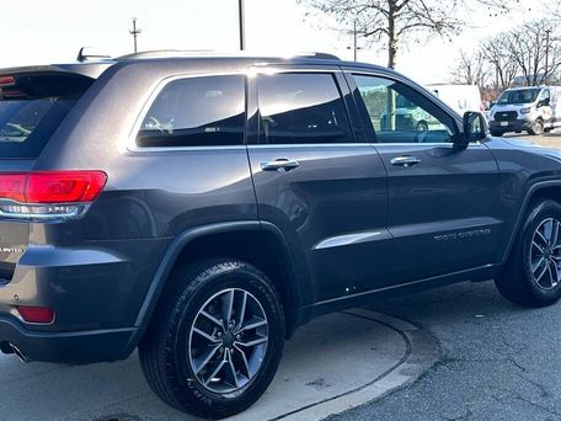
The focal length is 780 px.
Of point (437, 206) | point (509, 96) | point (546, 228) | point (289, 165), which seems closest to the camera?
point (289, 165)

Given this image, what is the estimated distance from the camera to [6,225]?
343 cm

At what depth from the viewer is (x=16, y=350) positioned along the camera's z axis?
3550mm

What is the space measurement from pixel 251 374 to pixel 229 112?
1.38m

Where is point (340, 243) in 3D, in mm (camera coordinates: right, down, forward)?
(337, 185, 4440)

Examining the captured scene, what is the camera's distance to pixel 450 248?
203 inches

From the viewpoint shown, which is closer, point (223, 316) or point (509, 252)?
point (223, 316)

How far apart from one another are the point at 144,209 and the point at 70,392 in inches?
56.6

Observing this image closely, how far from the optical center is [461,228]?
5209 millimetres

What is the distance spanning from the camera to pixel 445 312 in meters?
5.98

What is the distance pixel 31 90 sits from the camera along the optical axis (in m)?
3.80

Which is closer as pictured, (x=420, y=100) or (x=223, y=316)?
(x=223, y=316)

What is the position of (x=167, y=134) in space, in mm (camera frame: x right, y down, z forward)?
(-553, -372, 3795)

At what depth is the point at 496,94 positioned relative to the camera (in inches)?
2874

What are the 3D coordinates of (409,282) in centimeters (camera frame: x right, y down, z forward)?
(81, 45, 494)

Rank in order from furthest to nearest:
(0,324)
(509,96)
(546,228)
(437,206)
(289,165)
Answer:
(509,96) > (546,228) > (437,206) > (289,165) > (0,324)

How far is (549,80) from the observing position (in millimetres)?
71296

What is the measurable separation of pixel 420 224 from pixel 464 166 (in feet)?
1.94

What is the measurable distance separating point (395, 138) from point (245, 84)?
3.99 ft

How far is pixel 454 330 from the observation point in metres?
5.49

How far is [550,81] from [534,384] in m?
71.5

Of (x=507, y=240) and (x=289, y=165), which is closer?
(x=289, y=165)

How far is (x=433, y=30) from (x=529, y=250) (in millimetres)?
17798
